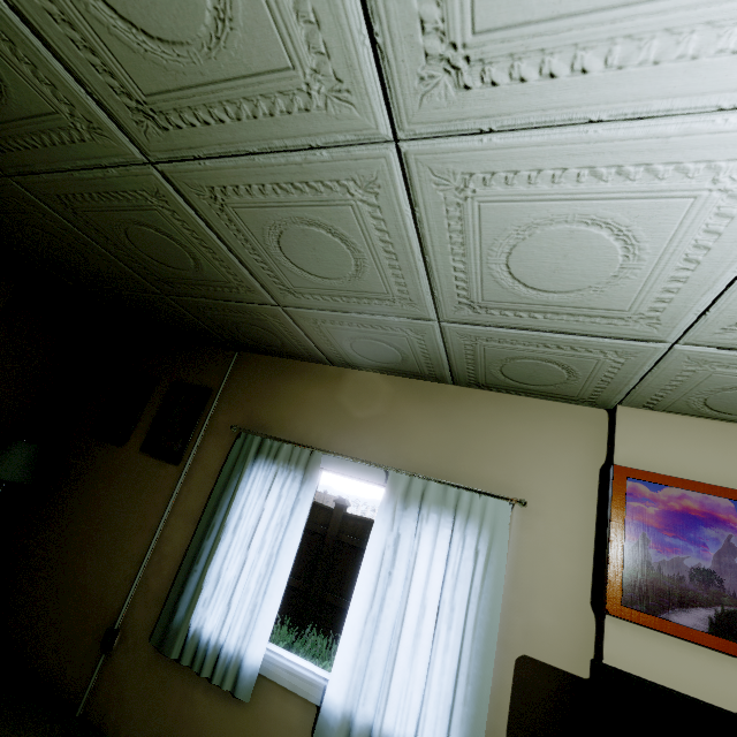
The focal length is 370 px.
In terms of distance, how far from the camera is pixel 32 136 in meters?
1.47

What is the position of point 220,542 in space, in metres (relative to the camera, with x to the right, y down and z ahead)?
(-1.08, 1.28, 2.70)

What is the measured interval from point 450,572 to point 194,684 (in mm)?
1841

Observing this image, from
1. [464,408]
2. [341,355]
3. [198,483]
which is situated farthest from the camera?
[198,483]

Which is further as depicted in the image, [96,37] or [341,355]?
[341,355]

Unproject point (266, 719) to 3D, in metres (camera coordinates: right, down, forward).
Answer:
(-0.61, 2.10, 2.20)

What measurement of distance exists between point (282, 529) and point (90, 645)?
1.70m

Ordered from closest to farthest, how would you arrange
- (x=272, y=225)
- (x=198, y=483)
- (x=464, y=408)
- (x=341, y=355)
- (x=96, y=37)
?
1. (x=96, y=37)
2. (x=272, y=225)
3. (x=464, y=408)
4. (x=341, y=355)
5. (x=198, y=483)

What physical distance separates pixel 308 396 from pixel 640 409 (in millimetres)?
2281

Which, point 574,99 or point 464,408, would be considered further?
point 464,408

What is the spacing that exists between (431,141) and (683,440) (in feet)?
7.14

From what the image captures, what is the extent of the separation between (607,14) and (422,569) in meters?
2.45

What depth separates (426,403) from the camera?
2.71 m

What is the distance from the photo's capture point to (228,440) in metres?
3.08

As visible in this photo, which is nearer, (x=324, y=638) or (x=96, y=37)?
(x=96, y=37)

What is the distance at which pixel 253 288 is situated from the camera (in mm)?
2164

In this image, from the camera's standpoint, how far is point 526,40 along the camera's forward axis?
0.76 meters

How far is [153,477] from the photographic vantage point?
3.15 metres

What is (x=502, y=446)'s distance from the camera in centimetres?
244

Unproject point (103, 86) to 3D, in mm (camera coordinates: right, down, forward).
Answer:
(-836, -887, 1161)

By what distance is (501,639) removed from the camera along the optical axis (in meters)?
2.04

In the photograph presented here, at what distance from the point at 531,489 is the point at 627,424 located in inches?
26.8

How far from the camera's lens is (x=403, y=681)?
2.04m
